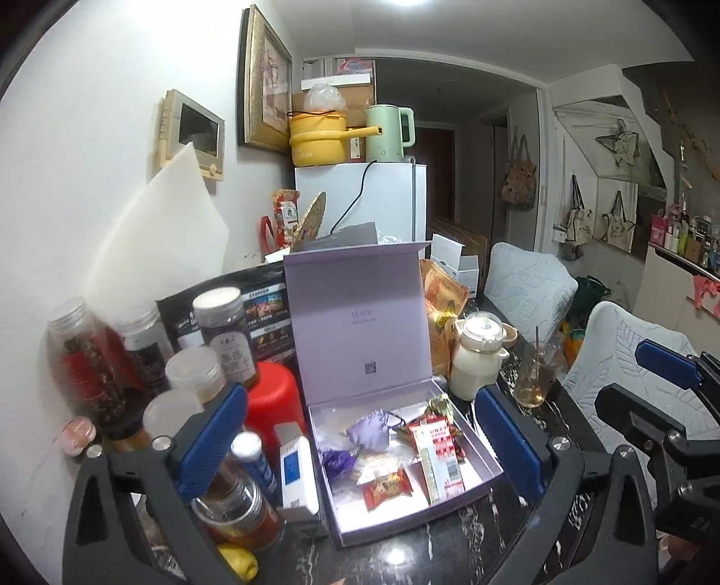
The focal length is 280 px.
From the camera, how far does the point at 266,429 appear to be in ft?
0.988

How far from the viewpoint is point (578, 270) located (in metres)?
1.722

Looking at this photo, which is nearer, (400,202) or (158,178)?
(158,178)

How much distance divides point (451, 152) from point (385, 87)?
72.95 inches

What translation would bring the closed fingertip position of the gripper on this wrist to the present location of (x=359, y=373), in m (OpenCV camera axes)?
(0.002, 0.076, 0.303)

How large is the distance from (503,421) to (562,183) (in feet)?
7.284

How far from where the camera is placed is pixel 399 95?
2.094 metres

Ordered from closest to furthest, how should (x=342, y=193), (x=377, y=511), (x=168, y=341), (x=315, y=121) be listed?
(x=168, y=341)
(x=377, y=511)
(x=315, y=121)
(x=342, y=193)

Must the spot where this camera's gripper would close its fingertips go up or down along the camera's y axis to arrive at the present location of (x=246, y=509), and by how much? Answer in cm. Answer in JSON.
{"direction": "down", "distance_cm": 17.2}

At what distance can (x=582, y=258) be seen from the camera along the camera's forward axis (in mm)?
1678

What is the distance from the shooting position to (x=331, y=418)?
400 millimetres

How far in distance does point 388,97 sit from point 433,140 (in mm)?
1357

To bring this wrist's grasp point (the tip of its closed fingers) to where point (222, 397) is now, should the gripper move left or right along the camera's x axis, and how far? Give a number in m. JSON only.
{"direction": "left", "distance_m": 0.052}

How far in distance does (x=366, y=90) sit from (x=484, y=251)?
873mm

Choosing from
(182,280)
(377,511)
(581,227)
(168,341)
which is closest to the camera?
(168,341)

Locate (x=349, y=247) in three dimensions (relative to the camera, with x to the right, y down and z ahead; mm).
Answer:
(-12, -79, 382)

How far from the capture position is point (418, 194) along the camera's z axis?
997mm

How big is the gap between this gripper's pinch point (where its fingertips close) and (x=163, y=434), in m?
0.165

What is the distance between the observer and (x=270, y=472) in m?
0.271

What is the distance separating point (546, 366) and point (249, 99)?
0.921 meters

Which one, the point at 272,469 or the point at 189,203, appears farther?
the point at 189,203

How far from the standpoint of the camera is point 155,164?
315mm

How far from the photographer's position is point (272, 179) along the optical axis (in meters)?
0.930

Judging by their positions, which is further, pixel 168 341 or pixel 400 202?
pixel 400 202

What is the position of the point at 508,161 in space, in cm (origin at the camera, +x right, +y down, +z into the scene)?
(135.1, -128.9, 198.3)

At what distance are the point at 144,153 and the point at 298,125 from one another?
71.3 centimetres

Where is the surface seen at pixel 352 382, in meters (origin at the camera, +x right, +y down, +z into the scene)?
(-0.009, 0.125, 0.431)
